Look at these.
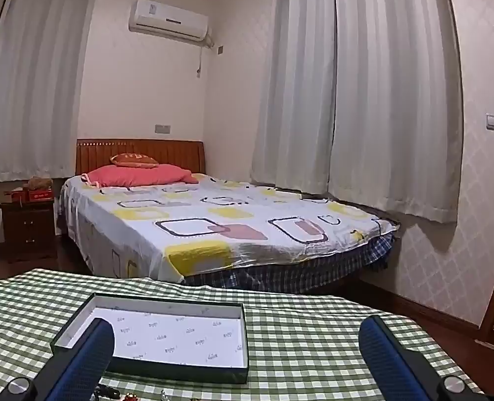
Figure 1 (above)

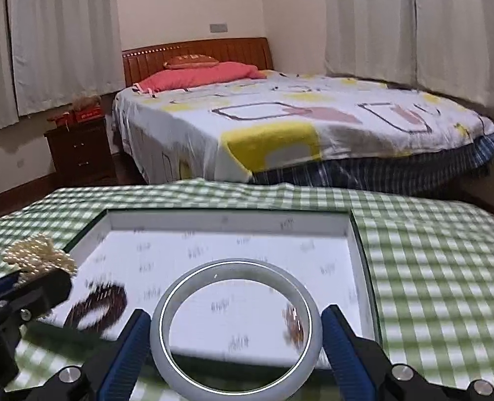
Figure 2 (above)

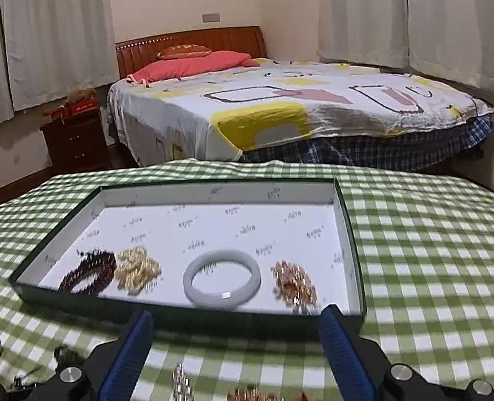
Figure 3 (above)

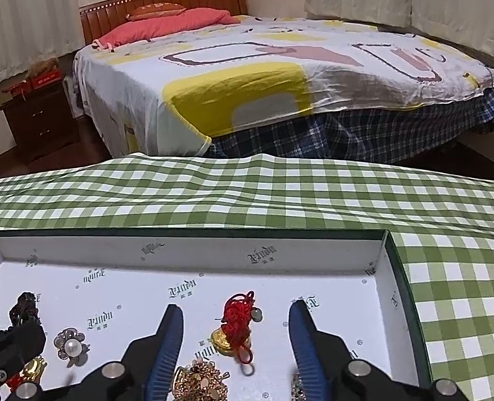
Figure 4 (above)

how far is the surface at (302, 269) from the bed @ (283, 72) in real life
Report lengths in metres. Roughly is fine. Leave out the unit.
0.3

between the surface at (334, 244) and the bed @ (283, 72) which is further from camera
bed @ (283, 72)

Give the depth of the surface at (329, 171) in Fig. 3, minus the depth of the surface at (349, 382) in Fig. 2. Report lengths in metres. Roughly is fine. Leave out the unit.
0.4

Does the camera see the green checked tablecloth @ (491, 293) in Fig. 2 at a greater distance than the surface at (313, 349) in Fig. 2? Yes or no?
Yes

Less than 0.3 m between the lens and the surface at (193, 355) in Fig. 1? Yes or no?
No

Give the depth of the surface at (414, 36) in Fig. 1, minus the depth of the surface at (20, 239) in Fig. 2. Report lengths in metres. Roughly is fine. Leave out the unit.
1.1

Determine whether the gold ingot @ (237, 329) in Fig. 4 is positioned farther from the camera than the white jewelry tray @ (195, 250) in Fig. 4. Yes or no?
No

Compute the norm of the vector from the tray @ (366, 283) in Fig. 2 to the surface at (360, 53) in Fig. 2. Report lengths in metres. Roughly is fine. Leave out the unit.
1.9

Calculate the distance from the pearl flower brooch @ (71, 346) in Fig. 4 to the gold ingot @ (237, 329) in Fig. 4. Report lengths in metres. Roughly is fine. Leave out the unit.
0.1

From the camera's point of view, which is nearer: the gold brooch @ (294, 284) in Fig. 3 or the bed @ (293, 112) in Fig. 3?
gold brooch

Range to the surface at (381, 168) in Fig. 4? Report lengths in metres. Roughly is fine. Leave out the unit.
0.3

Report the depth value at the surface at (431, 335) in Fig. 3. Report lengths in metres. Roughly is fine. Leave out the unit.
0.2

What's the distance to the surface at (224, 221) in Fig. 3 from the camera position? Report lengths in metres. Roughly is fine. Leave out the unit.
0.4

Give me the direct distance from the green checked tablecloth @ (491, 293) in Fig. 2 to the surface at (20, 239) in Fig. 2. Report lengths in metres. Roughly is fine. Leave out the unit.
0.7

